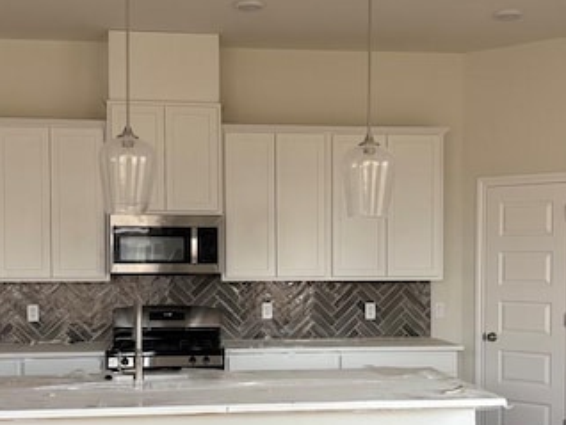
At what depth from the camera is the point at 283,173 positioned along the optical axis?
5.54 meters

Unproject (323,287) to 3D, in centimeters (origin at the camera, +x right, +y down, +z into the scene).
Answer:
(29, 53, 582)

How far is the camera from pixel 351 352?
528cm

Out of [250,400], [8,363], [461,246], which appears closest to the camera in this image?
[250,400]

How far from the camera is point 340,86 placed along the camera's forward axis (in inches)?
235

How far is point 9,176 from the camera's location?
5.32 m

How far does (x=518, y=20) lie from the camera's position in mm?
5186

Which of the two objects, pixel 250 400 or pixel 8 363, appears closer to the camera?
pixel 250 400

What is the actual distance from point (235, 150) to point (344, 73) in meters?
1.06

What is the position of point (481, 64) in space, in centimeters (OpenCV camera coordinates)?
(141, -104, 592)

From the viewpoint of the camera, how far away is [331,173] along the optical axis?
5.59 m

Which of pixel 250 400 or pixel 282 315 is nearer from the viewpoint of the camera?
pixel 250 400

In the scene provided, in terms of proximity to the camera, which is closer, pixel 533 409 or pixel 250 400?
pixel 250 400

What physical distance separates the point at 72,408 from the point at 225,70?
11.1ft

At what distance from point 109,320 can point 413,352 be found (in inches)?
82.1

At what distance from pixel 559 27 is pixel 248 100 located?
6.96 ft

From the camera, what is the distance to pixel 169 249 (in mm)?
5377

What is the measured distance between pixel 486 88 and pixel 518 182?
0.73m

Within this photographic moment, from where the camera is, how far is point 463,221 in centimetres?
590

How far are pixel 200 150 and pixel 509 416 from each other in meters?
2.78

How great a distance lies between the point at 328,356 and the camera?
207 inches

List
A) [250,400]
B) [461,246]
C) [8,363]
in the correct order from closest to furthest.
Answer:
[250,400]
[8,363]
[461,246]

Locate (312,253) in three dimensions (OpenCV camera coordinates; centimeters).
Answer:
(20, 28, 553)
